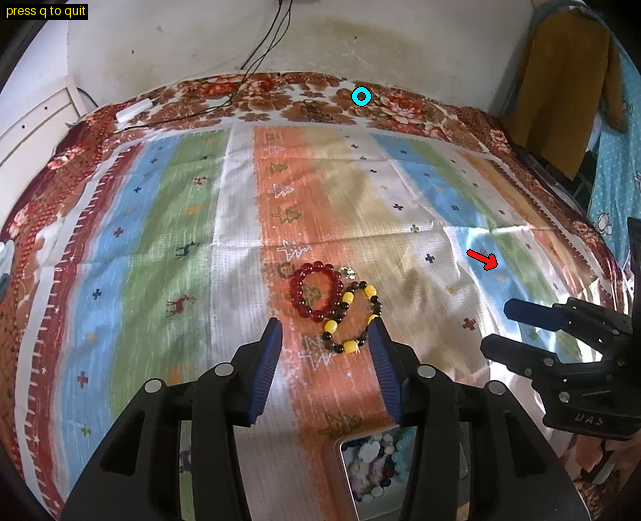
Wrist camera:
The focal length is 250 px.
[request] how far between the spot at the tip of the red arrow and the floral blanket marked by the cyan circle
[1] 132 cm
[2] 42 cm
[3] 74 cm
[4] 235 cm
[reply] 3
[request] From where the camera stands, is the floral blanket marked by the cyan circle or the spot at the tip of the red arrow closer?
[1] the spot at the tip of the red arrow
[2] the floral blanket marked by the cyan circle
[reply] 1
